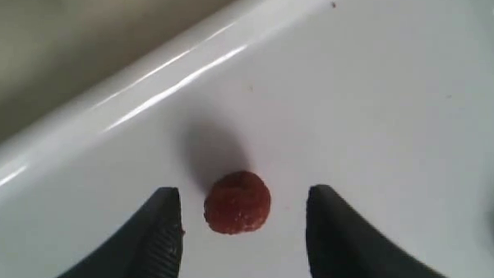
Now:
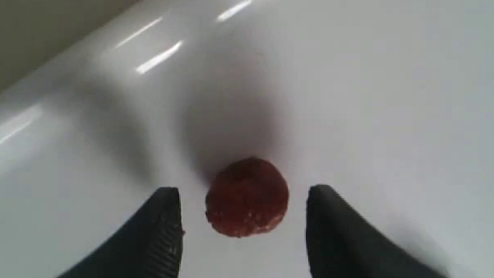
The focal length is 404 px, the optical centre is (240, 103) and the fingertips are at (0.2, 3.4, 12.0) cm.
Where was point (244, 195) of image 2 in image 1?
[235, 200]
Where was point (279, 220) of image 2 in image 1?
[263, 220]
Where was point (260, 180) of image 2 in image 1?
[248, 188]
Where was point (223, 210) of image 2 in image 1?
[218, 212]
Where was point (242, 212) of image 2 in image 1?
[234, 213]
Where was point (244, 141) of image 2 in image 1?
[235, 157]
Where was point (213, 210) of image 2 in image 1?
[210, 212]
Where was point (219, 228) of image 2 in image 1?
[215, 226]
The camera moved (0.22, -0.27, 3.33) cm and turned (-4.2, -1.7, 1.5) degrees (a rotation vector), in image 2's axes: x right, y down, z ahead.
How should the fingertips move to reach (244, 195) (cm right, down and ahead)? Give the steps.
In image 1: (235, 200)
Lens distortion: small
Without the rotation = (235, 200) rotated by (4.2, 1.7, -1.5) degrees = (249, 169)
Parallax in y = 169 - 195 = -26 px
Pixels from centre = 169 - 103 = 66 px
Depth = (focal length * move down - pixels from centre * move ahead) / parallax = (404 * (-0.27) - 66 * 3.33) / (-26) = (-109.08 - 219.78) / (-26) = -328.86 / (-26) = 12.6 cm
Right of the camera = (x - centre x) * depth / focal length = (244 - 240) * 12.6 / 404 = 0.1 cm
Down from the camera = (y - centre y) * depth / focal length = (195 - 103) * 12.6 / 404 = 2.9 cm
From the fingertips = (right, down, depth) - fingertips = (0.1, 2.9, 12.6) - (0.2, 3.4, 12.0) = (-0.1, -0.5, 0.6) cm
Would closing now pinch that exact spot? maybe
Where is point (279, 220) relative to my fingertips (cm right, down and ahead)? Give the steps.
In image 1: (263, 220)
Lens distortion: small
Without the rotation = (263, 220) rotated by (4.2, 1.7, -1.5) degrees = (277, 188)
Parallax in y = 188 - 220 = -32 px
Pixels from centre = 188 - 103 = 85 px
Depth = (focal length * move down - pixels from centre * move ahead) / parallax = (404 * (-0.27) - 85 * 3.33) / (-32) = (-109.08 - 283.05) / (-32) = -392.13 / (-32) = 12.3 cm
Right of the camera = (x - centre x) * depth / focal length = (279 - 240) * 12.3 / 404 = 1.2 cm
Down from the camera = (y - centre y) * depth / focal length = (220 - 103) * 12.3 / 404 = 3.6 cm
From the fingertips = (right, down, depth) - fingertips = (1.2, 3.6, 12.3) - (0.2, 3.4, 12.0) = (1.0, 0.2, 0.3) cm
Would closing now pinch that exact spot? yes
